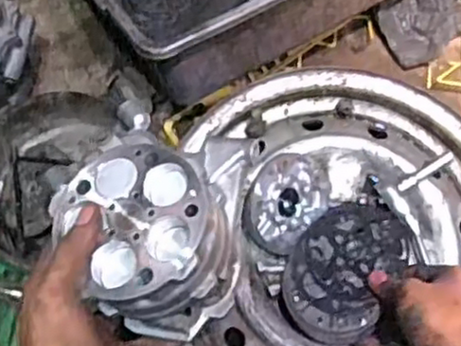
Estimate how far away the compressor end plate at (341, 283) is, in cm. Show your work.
Opposite edges: (380, 204), (308, 337)
Physical size ≈ 13.4 cm
Apparent size = √((380 - 308)² + (337 - 204)²) = 151 px
Focal length ≈ 690 px
Depth = focal length · physical size / apparent size = 690 · 13.4 / 151 = 61.2 cm
